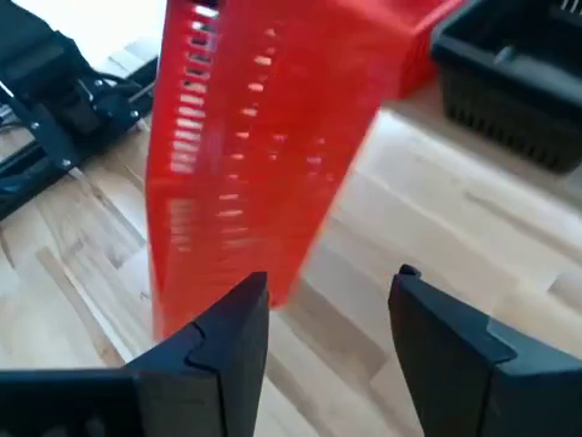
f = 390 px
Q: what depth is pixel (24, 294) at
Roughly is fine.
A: 43 cm.
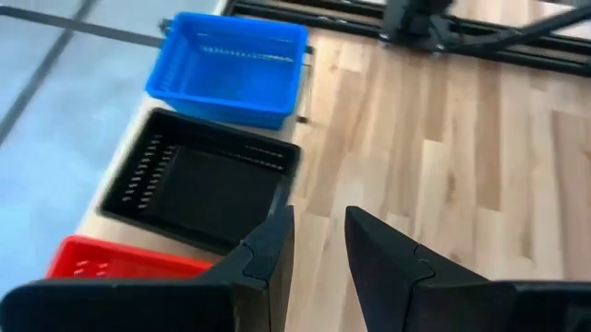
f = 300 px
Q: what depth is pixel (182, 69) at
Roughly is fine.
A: 35 cm.
